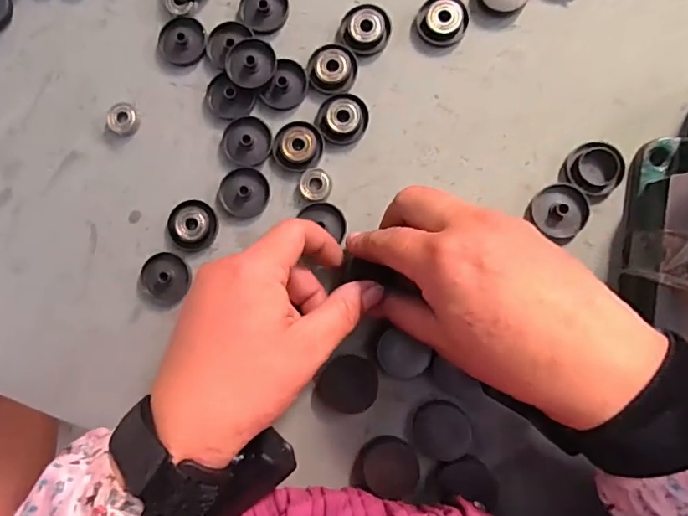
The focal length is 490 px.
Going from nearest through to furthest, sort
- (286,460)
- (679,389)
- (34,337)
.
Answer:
(679,389)
(286,460)
(34,337)

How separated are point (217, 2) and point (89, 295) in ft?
0.716

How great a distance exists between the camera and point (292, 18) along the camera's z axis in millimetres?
333

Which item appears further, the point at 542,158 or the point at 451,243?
the point at 542,158

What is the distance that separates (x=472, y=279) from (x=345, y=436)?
0.491 feet

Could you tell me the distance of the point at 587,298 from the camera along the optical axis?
0.223 meters

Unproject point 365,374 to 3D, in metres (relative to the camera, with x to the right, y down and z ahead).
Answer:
(0.012, 0.071, 0.305)

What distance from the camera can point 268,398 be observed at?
230 millimetres

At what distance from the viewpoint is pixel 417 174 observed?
328 mm

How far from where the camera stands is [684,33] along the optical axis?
1.087 feet

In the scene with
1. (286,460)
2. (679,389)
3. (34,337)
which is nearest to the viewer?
(679,389)

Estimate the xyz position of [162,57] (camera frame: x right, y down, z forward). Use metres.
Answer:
(-0.126, -0.139, 0.332)

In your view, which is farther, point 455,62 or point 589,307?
point 455,62

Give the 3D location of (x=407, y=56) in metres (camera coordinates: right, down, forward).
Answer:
(0.041, -0.133, 0.332)

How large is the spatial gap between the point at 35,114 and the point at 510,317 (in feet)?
1.092

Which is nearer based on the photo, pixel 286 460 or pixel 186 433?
pixel 186 433

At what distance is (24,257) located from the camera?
320 mm

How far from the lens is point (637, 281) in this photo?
1.009 ft

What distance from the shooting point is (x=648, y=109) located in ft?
1.069

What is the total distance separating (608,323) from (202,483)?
19.1 centimetres

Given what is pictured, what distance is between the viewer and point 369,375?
0.999 ft

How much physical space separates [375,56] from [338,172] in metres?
0.082

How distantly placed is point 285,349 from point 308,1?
239mm
